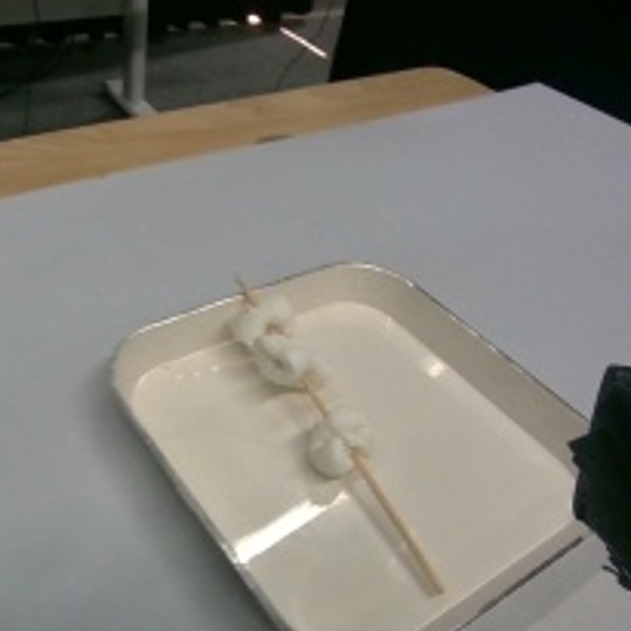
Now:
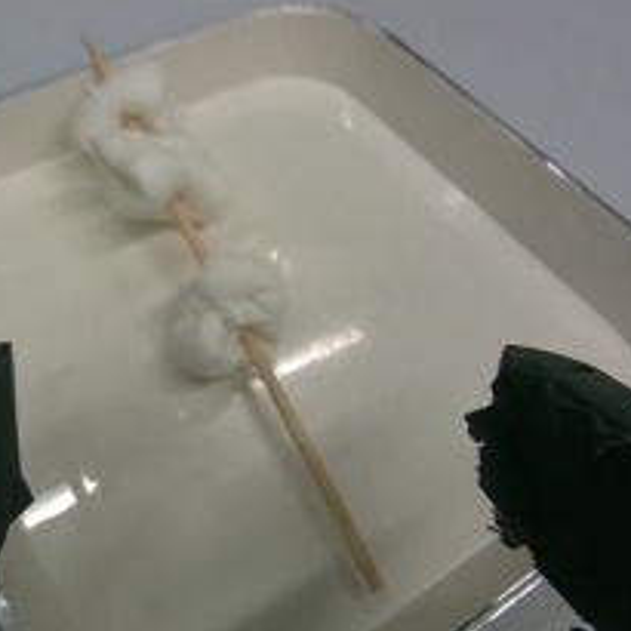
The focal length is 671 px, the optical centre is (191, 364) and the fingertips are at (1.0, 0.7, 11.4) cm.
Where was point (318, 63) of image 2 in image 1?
[368, 296]
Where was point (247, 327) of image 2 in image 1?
[354, 448]
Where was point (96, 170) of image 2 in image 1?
[255, 356]
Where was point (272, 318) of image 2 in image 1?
[366, 443]
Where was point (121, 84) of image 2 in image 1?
[268, 307]
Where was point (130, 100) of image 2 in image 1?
[274, 316]
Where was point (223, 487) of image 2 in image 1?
[344, 538]
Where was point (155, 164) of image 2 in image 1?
[297, 354]
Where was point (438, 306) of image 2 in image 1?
[454, 443]
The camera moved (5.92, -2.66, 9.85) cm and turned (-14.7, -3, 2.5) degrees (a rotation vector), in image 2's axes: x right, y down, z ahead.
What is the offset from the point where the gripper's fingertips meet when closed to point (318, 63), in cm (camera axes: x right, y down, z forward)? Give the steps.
Same point in image 1: (368, 296)
Lens distortion: small
With the camera's turn undone = (368, 296) rotated by (14.7, 3, -2.5) degrees = (412, 101)
Parallax in x = 412 - 318 = 94 px
Pixels from centre = 412 - 191 = 221 px
Depth = (focal length * move right - pixels from centre * move ahead) / parallax = (671 * 5.92 - 221 * 9.85) / 94 = (3972.32 - 2176.85) / 94 = 1795.47 / 94 = 19.1 cm
Right of the camera = (x - centre x) * depth / focal length = (318 - 191) * 19.1 / 671 = 3.6 cm
Down from the camera = (y - centre y) * depth / focal length = (63 - 364) * 19.1 / 671 = -8.6 cm
From the fingertips = (right, down, depth) - fingertips = (3.6, -8.6, 19.1) - (1.0, 0.7, 11.4) = (2.6, -9.3, 7.7) cm
Between the fingers? no
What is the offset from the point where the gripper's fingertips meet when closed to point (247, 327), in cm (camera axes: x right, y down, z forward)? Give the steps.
Same point in image 1: (354, 448)
Lens distortion: small
With the camera's turn undone = (354, 448) rotated by (14.7, 3, -2.5) degrees = (392, 267)
Parallax in x = 392 - 247 = 145 px
Pixels from centre = 392 - 191 = 201 px
Depth = (focal length * move right - pixels from centre * move ahead) / parallax = (671 * 5.92 - 201 * 9.85) / 145 = (3972.32 - 1979.85) / 145 = 1992.47 / 145 = 13.7 cm
Right of the camera = (x - centre x) * depth / focal length = (247 - 191) * 13.7 / 671 = 1.1 cm
Down from the camera = (y - centre y) * depth / focal length = (327 - 364) * 13.7 / 671 = -0.8 cm
From the fingertips = (right, down, depth) - fingertips = (1.1, -0.8, 13.7) - (1.0, 0.7, 11.4) = (0.1, -1.5, 2.3) cm
Between the fingers? no
